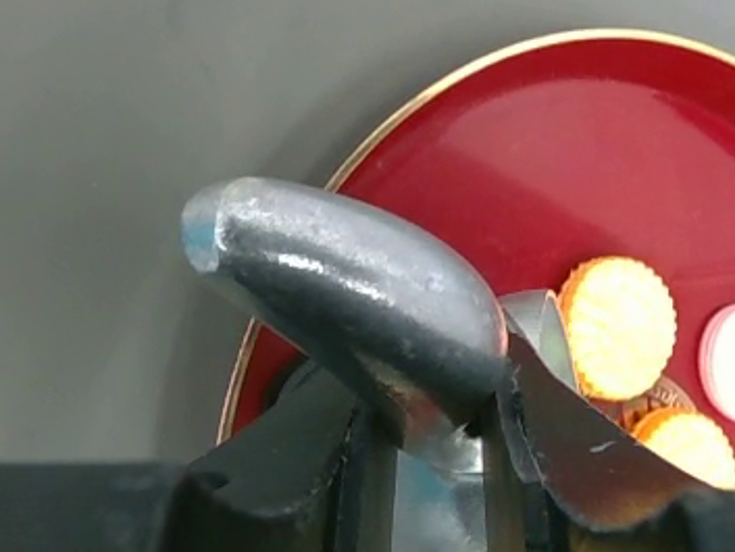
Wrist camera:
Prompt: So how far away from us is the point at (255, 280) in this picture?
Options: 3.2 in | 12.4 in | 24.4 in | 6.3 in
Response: 3.2 in

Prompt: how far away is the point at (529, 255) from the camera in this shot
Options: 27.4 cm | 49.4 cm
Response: 27.4 cm

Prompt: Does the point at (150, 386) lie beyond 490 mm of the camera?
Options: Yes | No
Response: No

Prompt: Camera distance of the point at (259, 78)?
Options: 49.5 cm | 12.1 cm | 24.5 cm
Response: 24.5 cm

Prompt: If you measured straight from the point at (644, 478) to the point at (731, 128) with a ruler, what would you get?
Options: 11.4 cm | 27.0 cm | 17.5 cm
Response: 27.0 cm

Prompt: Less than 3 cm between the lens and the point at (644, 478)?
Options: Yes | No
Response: No

